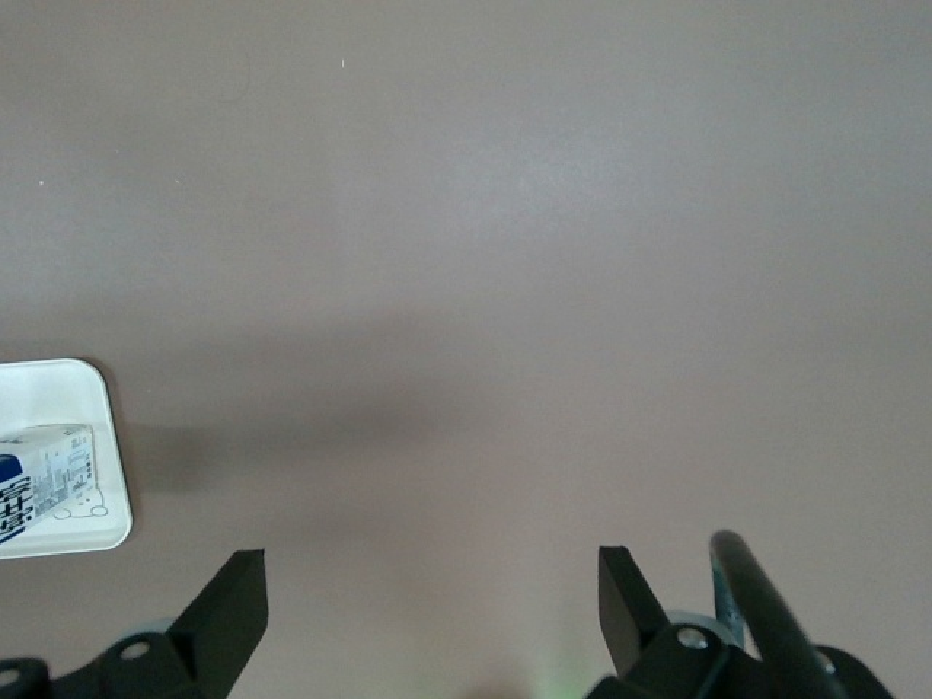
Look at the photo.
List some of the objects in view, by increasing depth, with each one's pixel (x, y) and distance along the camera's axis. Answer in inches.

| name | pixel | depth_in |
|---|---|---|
| white blue box | [44, 469] | 20.9 |
| white tray | [64, 391] | 23.4 |

